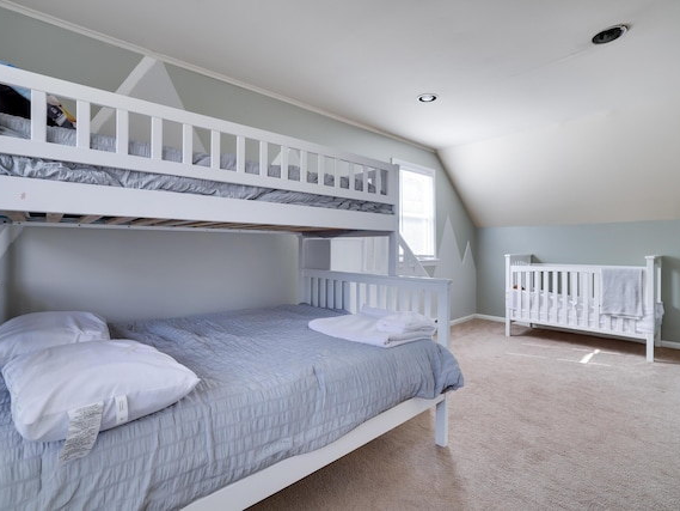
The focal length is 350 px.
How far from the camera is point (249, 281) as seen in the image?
268 centimetres

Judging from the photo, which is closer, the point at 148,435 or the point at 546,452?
the point at 148,435

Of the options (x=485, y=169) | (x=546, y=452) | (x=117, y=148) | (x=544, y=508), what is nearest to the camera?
(x=117, y=148)

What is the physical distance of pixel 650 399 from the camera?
241cm

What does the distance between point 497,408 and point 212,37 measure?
113 inches

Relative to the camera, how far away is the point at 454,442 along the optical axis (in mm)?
1873

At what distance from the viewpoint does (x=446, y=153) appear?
14.5 feet

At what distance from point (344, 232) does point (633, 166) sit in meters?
3.12

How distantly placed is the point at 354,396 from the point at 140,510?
0.74m

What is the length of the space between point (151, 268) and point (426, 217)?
10.3 ft

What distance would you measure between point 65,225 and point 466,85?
2843mm

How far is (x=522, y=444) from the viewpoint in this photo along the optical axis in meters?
1.85

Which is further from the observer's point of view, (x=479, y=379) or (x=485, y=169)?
(x=485, y=169)

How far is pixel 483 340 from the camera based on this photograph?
12.7 feet

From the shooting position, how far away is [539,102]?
9.89 feet

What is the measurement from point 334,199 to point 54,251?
5.14 ft

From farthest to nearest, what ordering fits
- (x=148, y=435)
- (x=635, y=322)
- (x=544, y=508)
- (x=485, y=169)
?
(x=485, y=169) → (x=635, y=322) → (x=544, y=508) → (x=148, y=435)

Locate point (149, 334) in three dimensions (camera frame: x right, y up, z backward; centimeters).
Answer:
(-98, -40, -176)

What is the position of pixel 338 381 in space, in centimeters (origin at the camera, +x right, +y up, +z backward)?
(-1, -46, -129)

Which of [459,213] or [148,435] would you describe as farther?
[459,213]

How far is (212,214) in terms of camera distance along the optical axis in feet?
4.50

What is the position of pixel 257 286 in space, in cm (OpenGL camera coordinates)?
(-65, -24, -273)

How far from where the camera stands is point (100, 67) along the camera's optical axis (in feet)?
6.69
